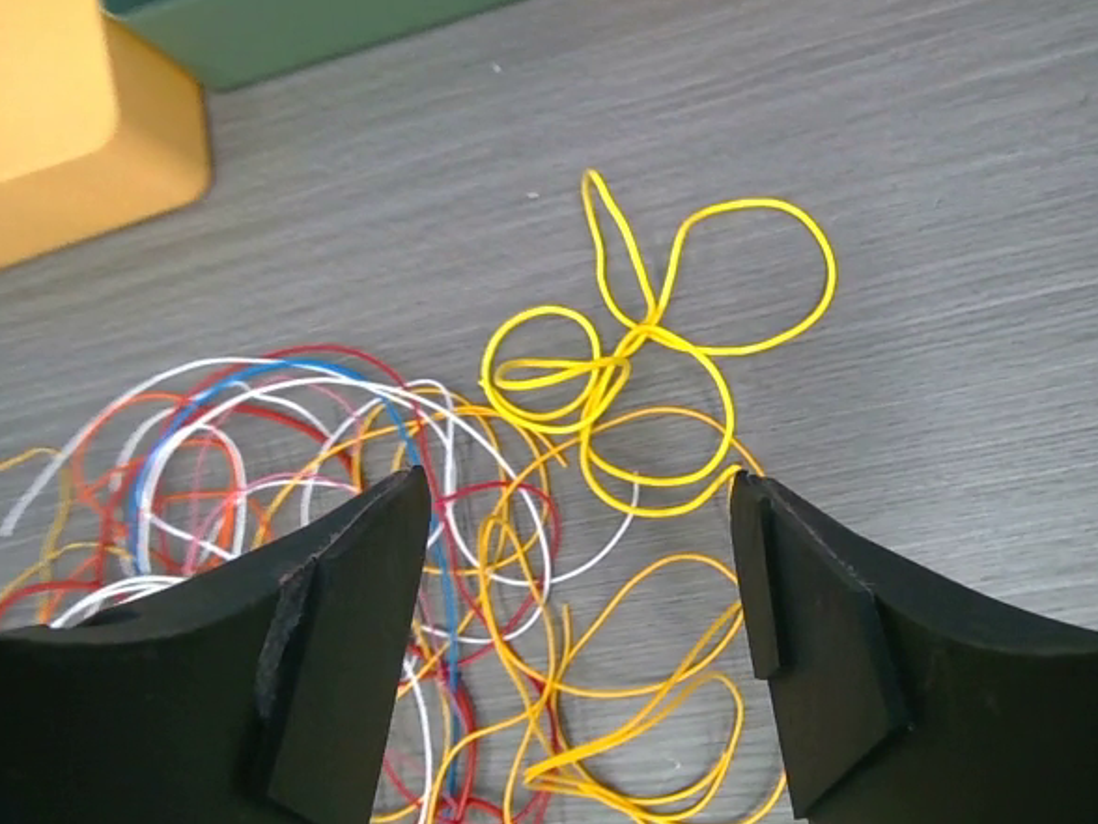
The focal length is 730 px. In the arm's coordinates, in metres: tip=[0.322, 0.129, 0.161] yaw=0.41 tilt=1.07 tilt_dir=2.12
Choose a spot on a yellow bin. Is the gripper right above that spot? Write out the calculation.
Yellow bin: pixel (99, 120)
Where the gripper would land: (667, 516)
Offset right in the image ≈ -0.229 m
Offset up in the image ≈ 0.161 m
Image right, in the arm's axes = (cos(yaw), sin(yaw)) = (cos(0.41), sin(0.41)) = (0.917, 0.399)
Image up, in the arm's axes = (-sin(yaw), cos(yaw)) = (-0.399, 0.917)
Move = offset right * image right + offset up * image up = -0.229 * (0.917, 0.399) + 0.161 * (-0.399, 0.917) = (-0.274, 0.056) m
Goal = tip + move = (0.322, 0.129) + (-0.274, 0.056) = (0.048, 0.185) m
Length of the move = sqrt((-0.274)^2 + 0.056^2) = 0.280 m
Lined up (within 0.02 m)? 0.280 >= 0.02, so no
